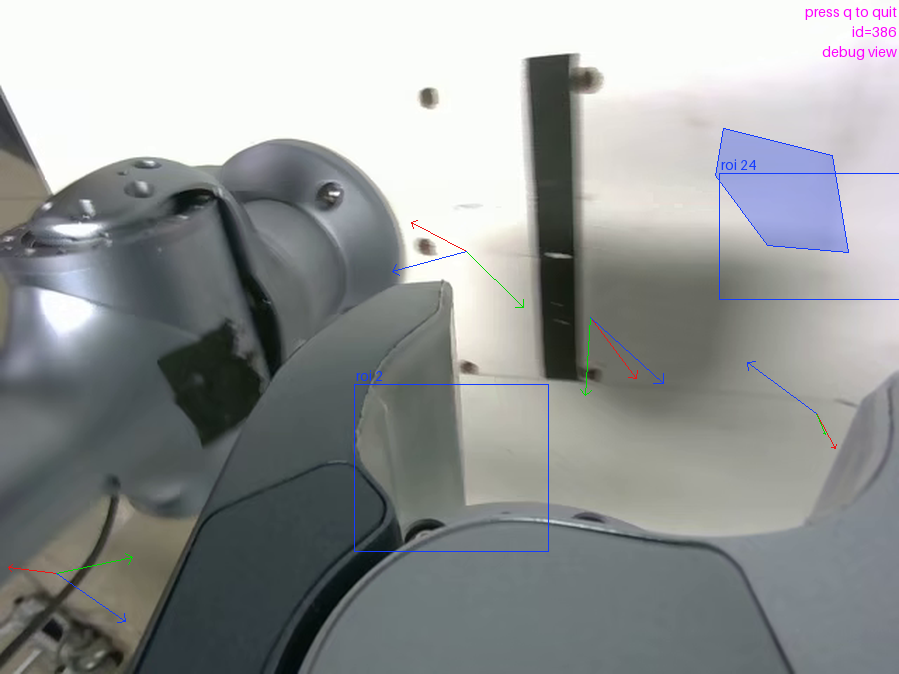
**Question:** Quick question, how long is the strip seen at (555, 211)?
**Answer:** 14.7 cm, roughly.

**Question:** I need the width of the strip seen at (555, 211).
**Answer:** Just about 1.7 cm.

